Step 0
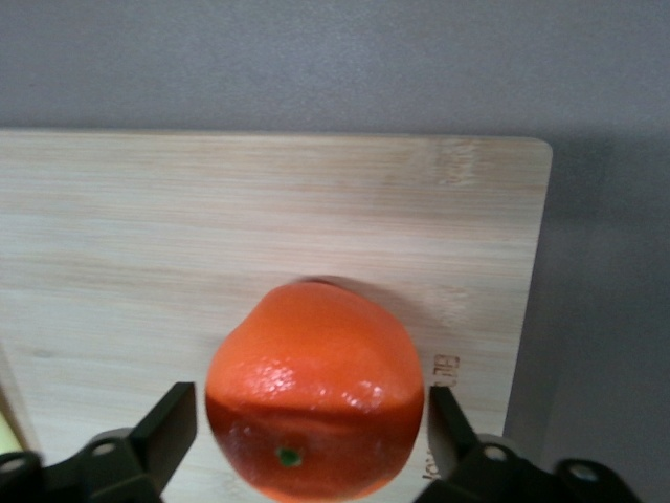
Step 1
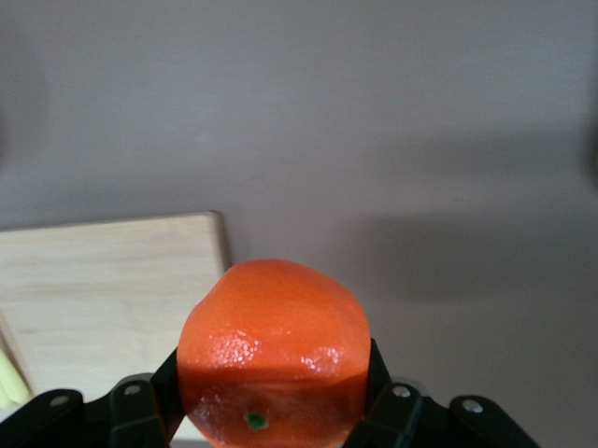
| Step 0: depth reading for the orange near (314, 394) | 117 mm. |
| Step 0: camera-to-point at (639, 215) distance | 148 mm. |
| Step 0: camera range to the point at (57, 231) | 178 mm. |
